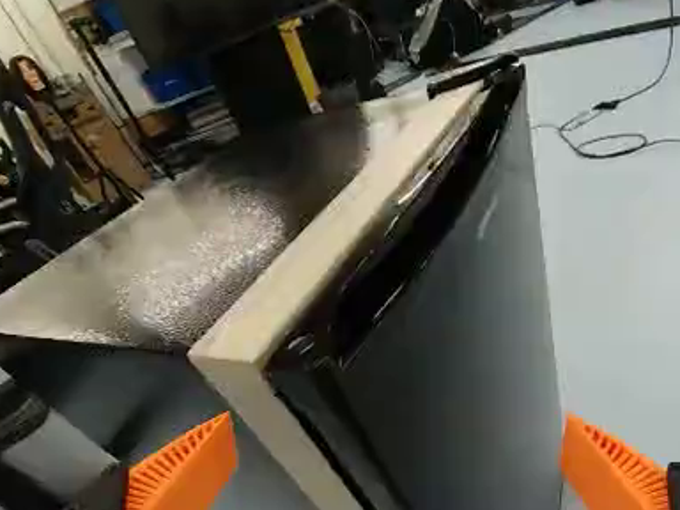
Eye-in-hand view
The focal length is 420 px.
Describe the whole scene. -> A boxy, fridge-like appliance with a dark front and a light-edged, shiny textured top stands on a pale floor, seen at a tilt. Two orange ribbed gripper fingers reach in from the bottom corners. Behind it is a cluttered workspace with cardboard, a yellow strip, dark equipment and a loose black cable.
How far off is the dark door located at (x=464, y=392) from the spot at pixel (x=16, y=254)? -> about 178.2 cm
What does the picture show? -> It shows a tilted close view of a dark-fronted, fridge-like appliance between two orange gripper fingers in a cluttered room.
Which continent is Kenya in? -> Kenya is in Africa.
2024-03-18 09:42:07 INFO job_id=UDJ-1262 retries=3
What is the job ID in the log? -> UDJ-1262
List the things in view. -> A boxy dark-fronted appliance, two orange gripper fingers, a black cable, a yellow strip, cardboard and a pale floor are in view.
